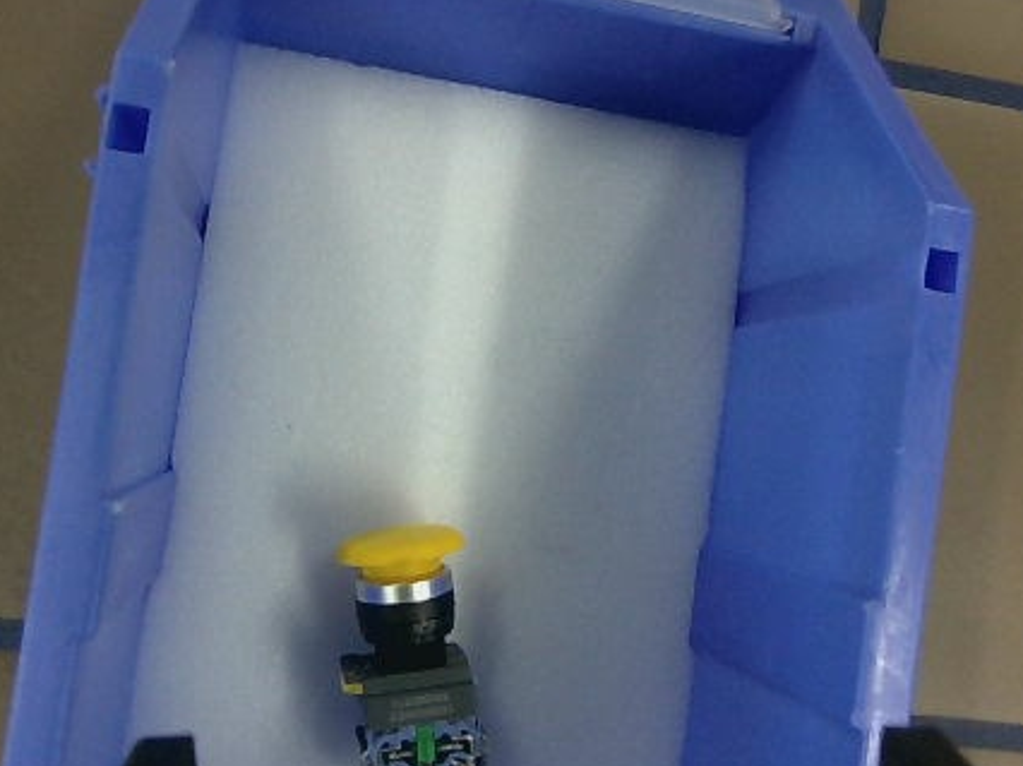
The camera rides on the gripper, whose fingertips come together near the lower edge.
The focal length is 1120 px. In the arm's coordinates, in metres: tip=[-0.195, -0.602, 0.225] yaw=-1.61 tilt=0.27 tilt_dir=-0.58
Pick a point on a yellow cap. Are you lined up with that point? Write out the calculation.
Yellow cap: pixel (392, 555)
Spot straight below the gripper: (412, 627)
Offset right in the picture ≈ -0.005 m
Offset up in the picture ≈ 0.021 m
Picture right, in the arm's axes = (cos(yaw), sin(yaw)) = (cos(-1.61), sin(-1.61)) = (-0.039, -0.999)
Picture up, in the arm's axes = (-sin(yaw), cos(yaw)) = (0.999, -0.039)
Move = offset right × picture right + offset up × picture up = -0.005 × (-0.039, -0.999) + 0.021 × (0.999, -0.039) = (0.021, 0.004) m
Target = tip + move = (-0.195, -0.602) + (0.021, 0.004) = (-0.174, -0.598) m
Distance to move = √(0.021² + 0.004²) = 0.021 m
Lined up (within 0.02 m)? 0.021 ≥ 0.02, so no
